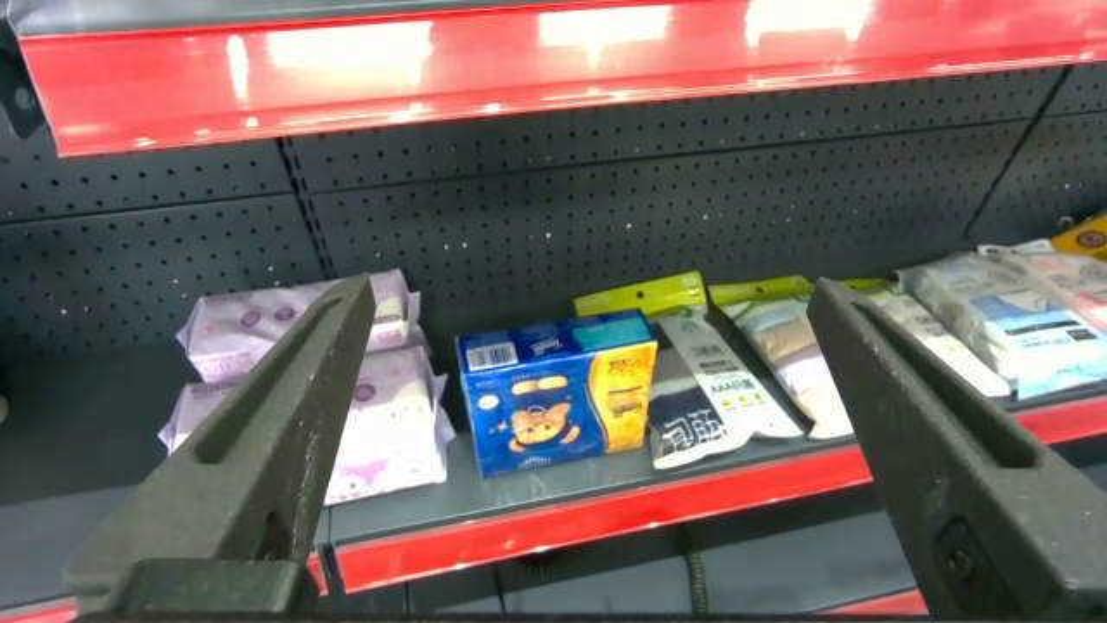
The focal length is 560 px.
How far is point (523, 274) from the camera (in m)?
0.673
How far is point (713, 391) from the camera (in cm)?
55.9
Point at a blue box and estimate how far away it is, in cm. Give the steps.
Position in the image: (554, 395)
Opposite edges: (468, 407), (653, 374)
Span in pixels = sqrt((653 - 468)**2 + (407 - 374)**2) = 188 px
Actual span ~ 16.1 cm
Distance = focal length * actual span / span in pixels = 560 * 16.1 / 188 = 48.0 cm
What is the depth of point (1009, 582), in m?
0.069
